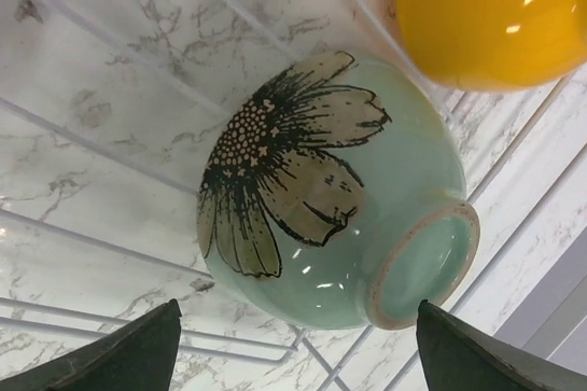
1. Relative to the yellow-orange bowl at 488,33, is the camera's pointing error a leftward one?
Yes.
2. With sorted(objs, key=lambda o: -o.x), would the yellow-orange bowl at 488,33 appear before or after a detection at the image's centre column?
Before.
